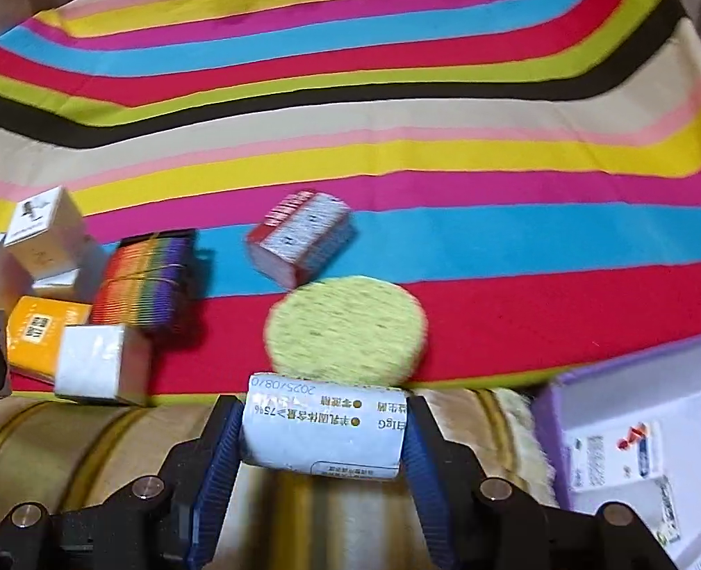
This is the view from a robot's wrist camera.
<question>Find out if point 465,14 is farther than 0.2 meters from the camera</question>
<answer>Yes</answer>
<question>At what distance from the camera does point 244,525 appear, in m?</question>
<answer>0.118</answer>
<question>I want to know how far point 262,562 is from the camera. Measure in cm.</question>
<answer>10.8</answer>
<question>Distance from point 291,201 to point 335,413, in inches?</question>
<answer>6.9</answer>
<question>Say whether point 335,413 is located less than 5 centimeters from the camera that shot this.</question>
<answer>No</answer>
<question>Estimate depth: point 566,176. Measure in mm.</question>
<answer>307</answer>
